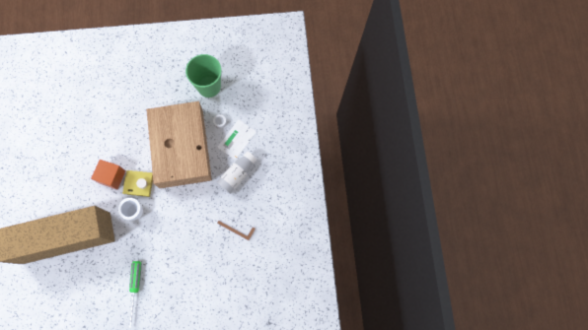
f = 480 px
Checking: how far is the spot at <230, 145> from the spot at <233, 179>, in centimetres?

10.3

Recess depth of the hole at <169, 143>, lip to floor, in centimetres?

1.2

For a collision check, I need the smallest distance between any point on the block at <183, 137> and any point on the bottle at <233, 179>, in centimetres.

1.6

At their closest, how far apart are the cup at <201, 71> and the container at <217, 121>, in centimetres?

5.2

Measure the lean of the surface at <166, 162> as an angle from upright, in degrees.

90

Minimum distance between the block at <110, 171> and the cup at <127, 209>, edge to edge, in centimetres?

4.2

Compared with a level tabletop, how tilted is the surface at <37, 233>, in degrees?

0

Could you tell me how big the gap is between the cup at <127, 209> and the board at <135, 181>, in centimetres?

1.4

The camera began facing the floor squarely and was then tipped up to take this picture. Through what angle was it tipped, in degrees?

15

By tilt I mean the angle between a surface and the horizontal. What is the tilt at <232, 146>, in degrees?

0

